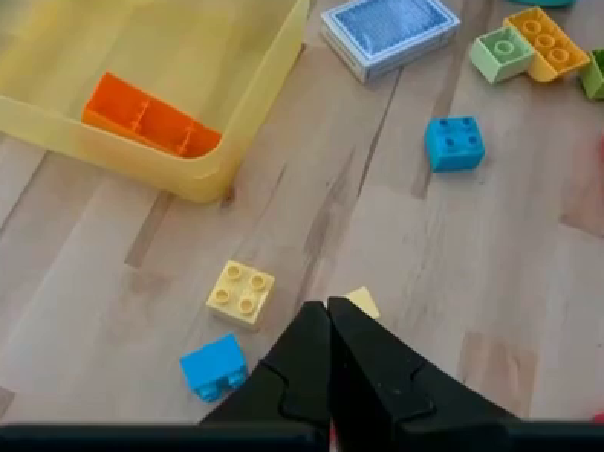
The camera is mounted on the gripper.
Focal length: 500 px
Along the camera's viewing axis, the spot at (456,264) is 0.324 meters out.
Along the camera's viewing axis, the spot at (568,90) is 0.389 meters out.
Along the camera's viewing axis, the spot at (441,184) is 0.351 meters out.
Along the camera's viewing axis, the spot at (363,267) is 0.322 meters out.
Along the camera's viewing axis, the spot at (584,394) is 0.290 meters out.
